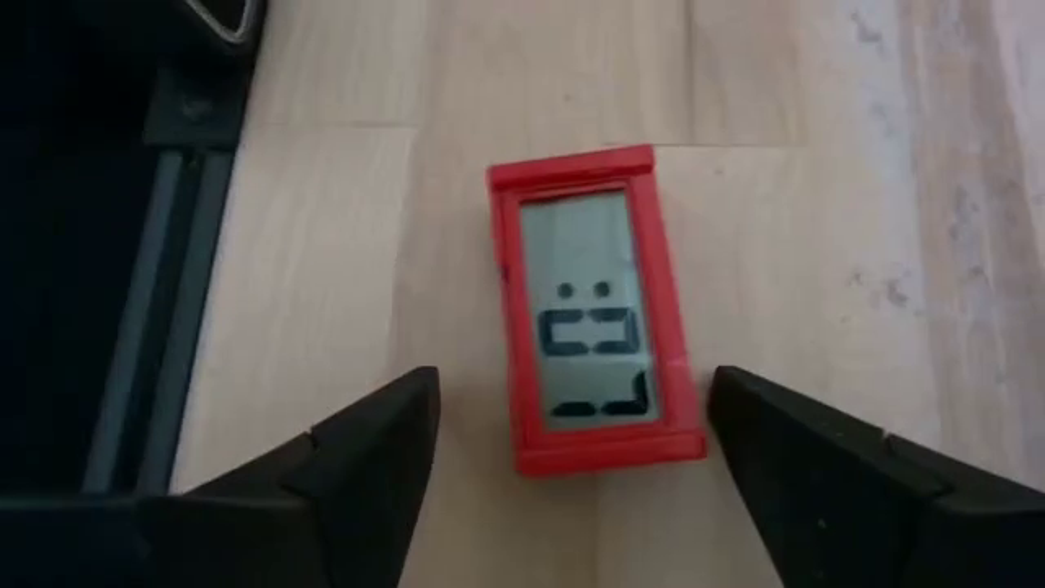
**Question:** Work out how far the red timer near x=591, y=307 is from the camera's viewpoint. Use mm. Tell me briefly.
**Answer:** The estimated depth of the red timer near x=591, y=307 from the camera is 106 millimeters.

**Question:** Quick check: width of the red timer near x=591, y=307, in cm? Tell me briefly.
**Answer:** The estimated width of the red timer near x=591, y=307 is 3.4 centimeters.

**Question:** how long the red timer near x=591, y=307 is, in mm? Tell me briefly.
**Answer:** Measured end to end, the red timer near x=591, y=307 is approximately 62 millimeters.

